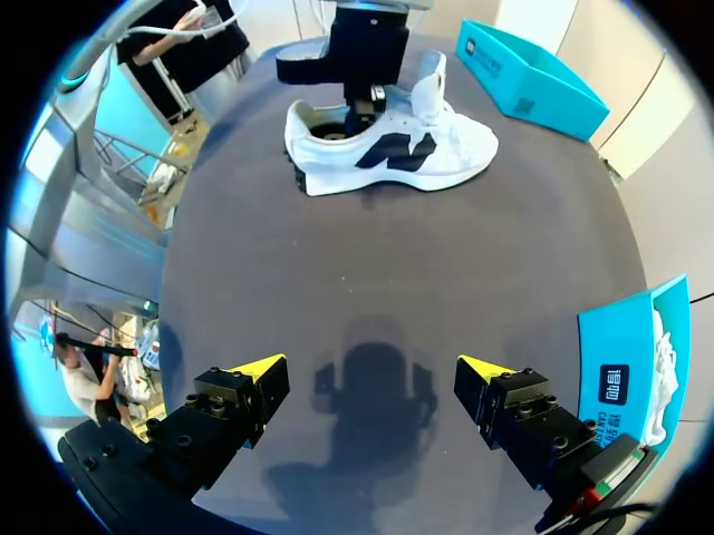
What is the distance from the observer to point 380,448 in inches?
8.46

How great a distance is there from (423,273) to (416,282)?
0.013m

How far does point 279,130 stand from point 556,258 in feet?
1.645

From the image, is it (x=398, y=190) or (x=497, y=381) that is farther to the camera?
(x=398, y=190)

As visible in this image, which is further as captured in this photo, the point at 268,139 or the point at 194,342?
the point at 268,139

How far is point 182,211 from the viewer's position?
0.996ft

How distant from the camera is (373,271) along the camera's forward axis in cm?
26.9

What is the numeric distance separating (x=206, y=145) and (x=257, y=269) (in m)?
0.341

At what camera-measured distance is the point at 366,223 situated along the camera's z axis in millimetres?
285

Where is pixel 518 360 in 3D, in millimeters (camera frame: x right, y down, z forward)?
(180, 106, 236)

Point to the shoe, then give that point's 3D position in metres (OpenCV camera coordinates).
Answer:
(446,144), at (0.091, -0.160, 0.247)

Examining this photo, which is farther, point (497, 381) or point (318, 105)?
point (318, 105)

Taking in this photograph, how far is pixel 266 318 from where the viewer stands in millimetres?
257

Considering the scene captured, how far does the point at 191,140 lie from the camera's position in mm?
1432

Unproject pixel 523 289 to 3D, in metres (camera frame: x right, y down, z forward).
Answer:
(0.196, 0.019, 0.259)

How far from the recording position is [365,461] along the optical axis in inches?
8.25

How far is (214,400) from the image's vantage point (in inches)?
2.40

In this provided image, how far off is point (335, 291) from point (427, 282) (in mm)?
106
